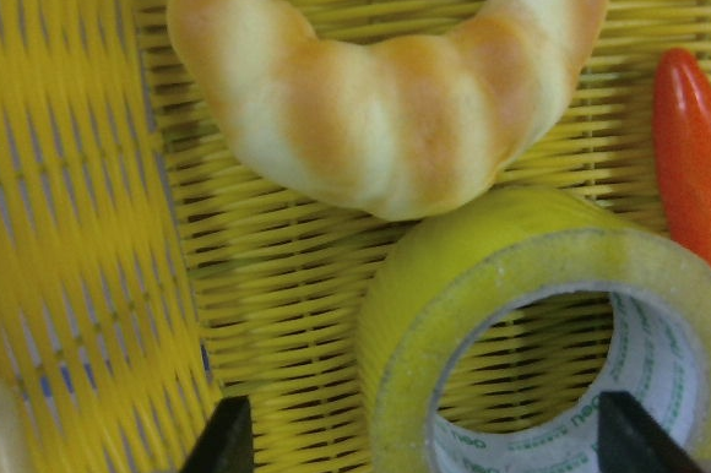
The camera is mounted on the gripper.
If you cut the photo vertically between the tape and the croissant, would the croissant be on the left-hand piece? yes
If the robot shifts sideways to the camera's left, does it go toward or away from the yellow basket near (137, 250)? toward
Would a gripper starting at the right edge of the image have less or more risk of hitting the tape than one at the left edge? more
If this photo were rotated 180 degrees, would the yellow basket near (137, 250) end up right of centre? yes
